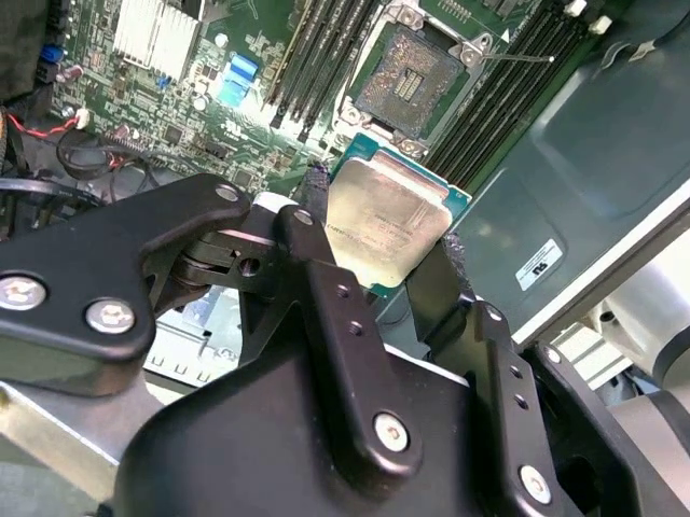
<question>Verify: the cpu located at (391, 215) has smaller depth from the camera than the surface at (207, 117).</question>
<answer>Yes</answer>
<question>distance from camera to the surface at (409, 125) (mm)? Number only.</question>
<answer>301</answer>
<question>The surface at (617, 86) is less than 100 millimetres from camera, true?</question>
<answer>No</answer>
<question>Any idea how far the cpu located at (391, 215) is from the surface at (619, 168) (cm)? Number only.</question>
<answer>14.6</answer>
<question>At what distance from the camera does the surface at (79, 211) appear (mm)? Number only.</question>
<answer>282</answer>
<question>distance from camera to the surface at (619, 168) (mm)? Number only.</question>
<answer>214</answer>
